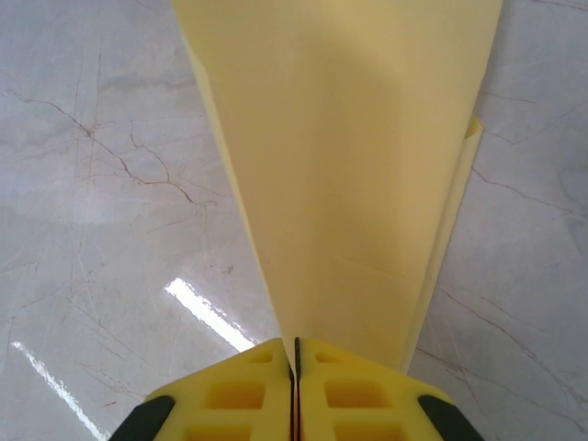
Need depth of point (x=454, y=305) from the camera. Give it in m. about 0.096 metres
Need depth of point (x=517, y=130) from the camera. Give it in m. about 0.095 metres
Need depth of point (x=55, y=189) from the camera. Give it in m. about 0.136 metres
